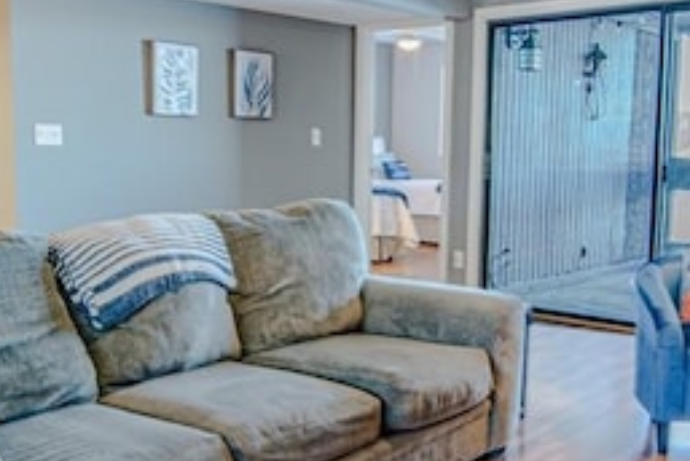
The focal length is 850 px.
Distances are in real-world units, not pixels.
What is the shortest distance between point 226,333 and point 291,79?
4079 mm

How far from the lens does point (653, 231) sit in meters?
5.46

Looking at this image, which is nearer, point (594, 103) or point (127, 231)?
point (127, 231)

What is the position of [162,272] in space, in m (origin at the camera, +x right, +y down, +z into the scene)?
(-0.58, 0.14, 2.72)

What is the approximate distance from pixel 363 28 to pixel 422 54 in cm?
379

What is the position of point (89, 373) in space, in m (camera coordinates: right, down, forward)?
(-0.75, 0.42, 2.47)

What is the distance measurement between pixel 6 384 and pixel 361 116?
17.1 ft

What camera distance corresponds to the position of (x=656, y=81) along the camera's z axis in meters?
5.44

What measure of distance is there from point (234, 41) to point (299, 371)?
4.05m

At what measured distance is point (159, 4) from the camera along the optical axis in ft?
19.3

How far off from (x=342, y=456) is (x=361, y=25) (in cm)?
502

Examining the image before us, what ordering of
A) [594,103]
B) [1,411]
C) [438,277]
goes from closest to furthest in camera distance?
1. [1,411]
2. [594,103]
3. [438,277]

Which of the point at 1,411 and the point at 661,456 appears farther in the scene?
the point at 661,456

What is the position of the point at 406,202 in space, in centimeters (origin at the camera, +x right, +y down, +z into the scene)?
(64, -28, 885)

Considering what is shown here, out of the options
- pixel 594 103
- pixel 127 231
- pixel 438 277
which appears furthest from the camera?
pixel 438 277

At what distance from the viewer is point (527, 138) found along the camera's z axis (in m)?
6.15

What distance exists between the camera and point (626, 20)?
5646 millimetres

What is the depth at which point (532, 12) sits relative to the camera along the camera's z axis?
18.8ft

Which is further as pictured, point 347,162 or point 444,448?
point 347,162

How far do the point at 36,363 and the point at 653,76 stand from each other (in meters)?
4.43

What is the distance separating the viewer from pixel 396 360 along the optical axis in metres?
2.88

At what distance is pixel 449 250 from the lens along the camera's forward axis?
621cm

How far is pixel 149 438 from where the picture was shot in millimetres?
2095
